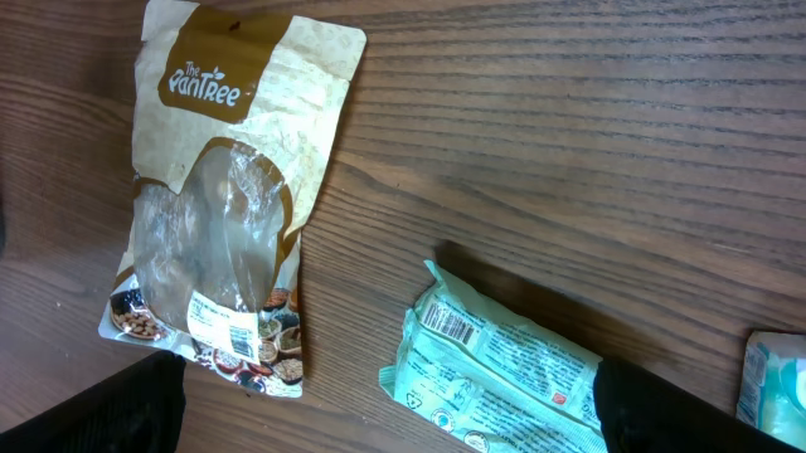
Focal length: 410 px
Operator: Question for the scene: gripper goes 5.7 centimeters ahead in its facing direction — is the green packet near (491, 376) still beyond it? Write 1 for yes and 0 for no.
Robot: 1
Operator: Gripper frame: the green packet near (491, 376)'s up/down offset from the tool axis? Measure in cm.
Robot: down by 8
Operator: How far to the left or right of where the gripper is pointing is the green packet near (491, 376)? Measure in cm.
Robot: right by 4
